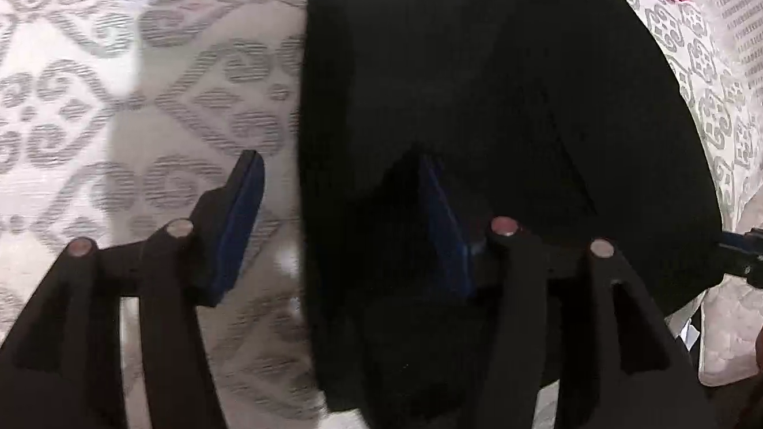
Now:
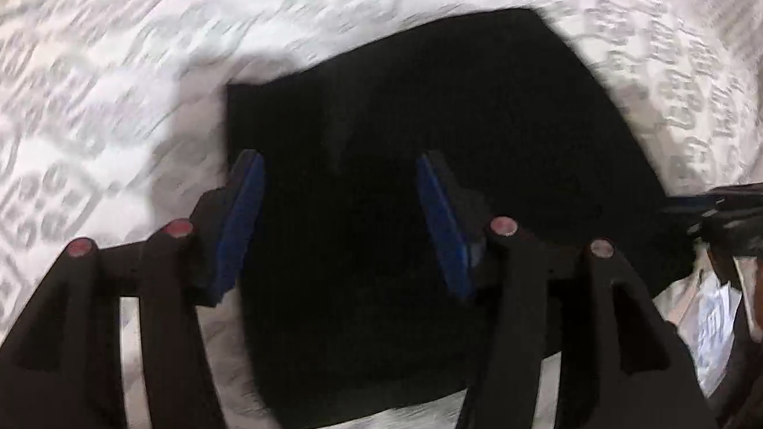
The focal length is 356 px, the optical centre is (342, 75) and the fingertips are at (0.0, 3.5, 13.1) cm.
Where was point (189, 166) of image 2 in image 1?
[243, 85]
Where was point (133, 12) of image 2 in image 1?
out of view
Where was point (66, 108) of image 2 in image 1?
out of view
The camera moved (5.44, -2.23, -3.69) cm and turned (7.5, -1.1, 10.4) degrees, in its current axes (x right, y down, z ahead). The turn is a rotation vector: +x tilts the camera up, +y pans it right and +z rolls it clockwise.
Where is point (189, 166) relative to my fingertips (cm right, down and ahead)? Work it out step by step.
In image 1: (243, 85)
Lens distortion: too large to triangulate
Depth by eye ~ 20.2 cm
Right of the camera ~ -9.5 cm
Down from the camera ~ 5.7 cm
From the fingertips = (right, down, depth) - fingertips = (-9.5, 5.7, 20.2) - (0.0, 3.5, 13.1) = (-9.5, 2.2, 7.1) cm
Between the fingers? no
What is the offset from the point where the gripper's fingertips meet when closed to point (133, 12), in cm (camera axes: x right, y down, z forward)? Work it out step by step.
In image 1: out of view, so can't triangulate
Depth by eye ~ 26.1 cm
Right of the camera ~ -17.7 cm
Down from the camera ~ -5.2 cm
From the fingertips = (right, down, depth) - fingertips = (-17.7, -5.2, 26.1) - (0.0, 3.5, 13.1) = (-17.7, -8.7, 13.0) cm
Between the fingers? no
